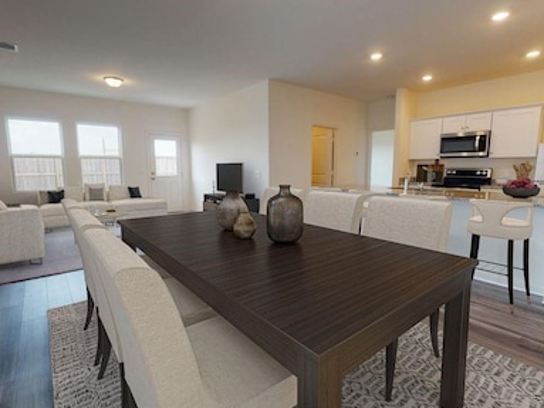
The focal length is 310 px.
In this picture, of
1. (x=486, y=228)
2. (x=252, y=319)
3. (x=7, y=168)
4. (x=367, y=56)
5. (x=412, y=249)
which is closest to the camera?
(x=252, y=319)

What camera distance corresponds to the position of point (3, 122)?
5.67 metres

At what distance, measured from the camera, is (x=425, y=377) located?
5.75 feet

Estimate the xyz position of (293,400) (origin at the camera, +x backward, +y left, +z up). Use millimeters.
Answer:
(-1038, -72, -663)

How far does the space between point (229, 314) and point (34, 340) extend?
1961mm

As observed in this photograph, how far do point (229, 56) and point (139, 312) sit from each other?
12.9 feet

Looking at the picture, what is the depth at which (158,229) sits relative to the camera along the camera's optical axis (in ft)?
6.74

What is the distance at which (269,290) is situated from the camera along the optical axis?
3.44 ft

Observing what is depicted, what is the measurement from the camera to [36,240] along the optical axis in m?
3.69

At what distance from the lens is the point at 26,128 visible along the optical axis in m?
5.95

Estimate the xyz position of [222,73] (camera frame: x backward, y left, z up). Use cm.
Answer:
(-470, 76, 201)

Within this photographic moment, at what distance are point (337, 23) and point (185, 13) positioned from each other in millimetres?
1499

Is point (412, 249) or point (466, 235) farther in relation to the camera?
point (466, 235)

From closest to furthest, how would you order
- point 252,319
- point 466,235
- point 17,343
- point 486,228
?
point 252,319 < point 17,343 < point 486,228 < point 466,235

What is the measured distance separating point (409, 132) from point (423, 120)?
1.07 feet

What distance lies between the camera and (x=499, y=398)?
5.14ft

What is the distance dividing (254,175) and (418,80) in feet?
10.5

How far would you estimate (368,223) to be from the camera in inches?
81.3

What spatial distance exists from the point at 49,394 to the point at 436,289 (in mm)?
1984

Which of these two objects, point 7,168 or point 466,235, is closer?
point 466,235

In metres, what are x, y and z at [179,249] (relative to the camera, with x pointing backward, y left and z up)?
(-1.57, 0.47, -0.23)

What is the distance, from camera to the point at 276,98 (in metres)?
5.21

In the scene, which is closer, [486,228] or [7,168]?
[486,228]
